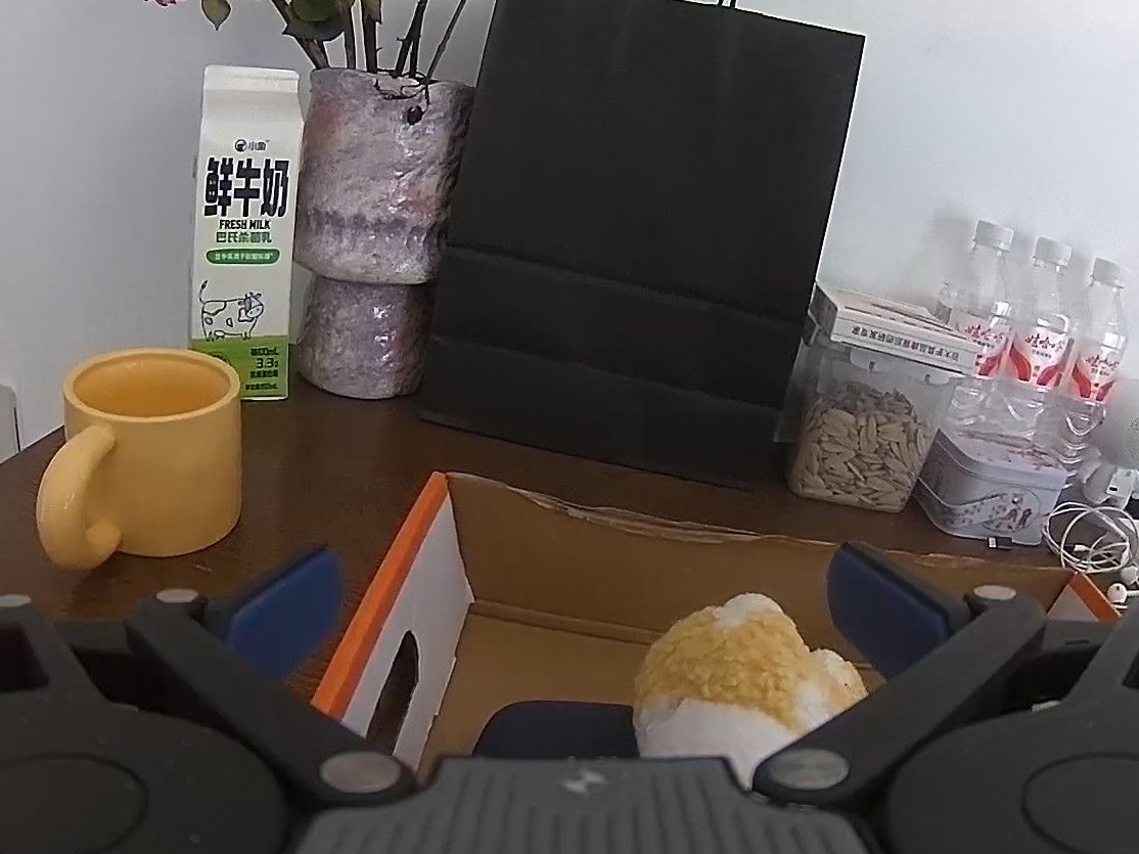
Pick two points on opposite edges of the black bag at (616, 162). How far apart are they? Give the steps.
Real size: about 24.9 cm
Edges: (468, 131), (829, 208)
Apparent size = sqrt((829 - 468)^2 + (208 - 131)^2) = 369 px
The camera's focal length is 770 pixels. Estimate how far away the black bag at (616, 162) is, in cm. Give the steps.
Depth = focal length * real size / apparent size = 770 * 24.9 / 369 = 52.0 cm
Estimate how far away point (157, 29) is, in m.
0.597
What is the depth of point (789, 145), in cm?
47.7
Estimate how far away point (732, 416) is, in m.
0.528
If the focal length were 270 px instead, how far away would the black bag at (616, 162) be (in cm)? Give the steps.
Depth = focal length * real size / apparent size = 270 * 24.9 / 369 = 18.2 cm
